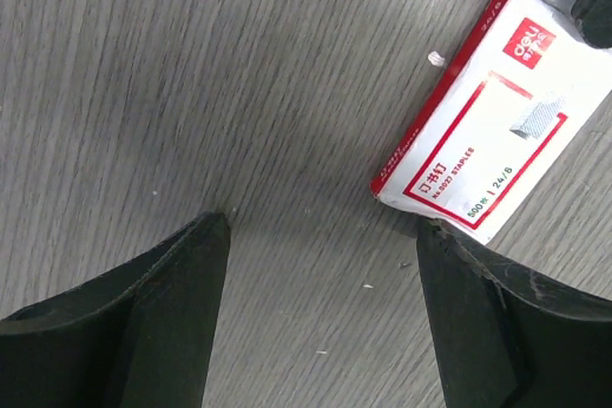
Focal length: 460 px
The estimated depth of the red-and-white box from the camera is 12.3 cm.
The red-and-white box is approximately 3.9 cm in width.
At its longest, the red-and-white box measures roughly 6.6 cm.
